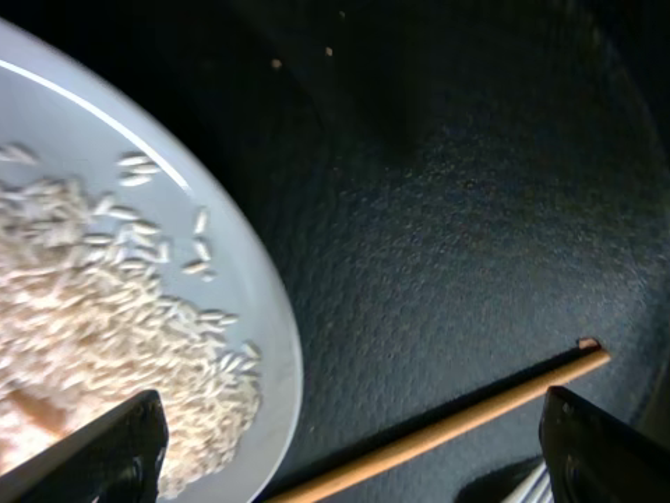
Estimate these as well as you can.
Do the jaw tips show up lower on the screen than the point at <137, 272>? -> yes
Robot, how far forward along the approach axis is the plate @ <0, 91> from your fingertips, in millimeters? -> roughly 34 mm
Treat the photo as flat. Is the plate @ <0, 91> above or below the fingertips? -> above
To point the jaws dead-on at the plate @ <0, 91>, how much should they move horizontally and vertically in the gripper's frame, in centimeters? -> left 7.8 cm, then up 6.0 cm
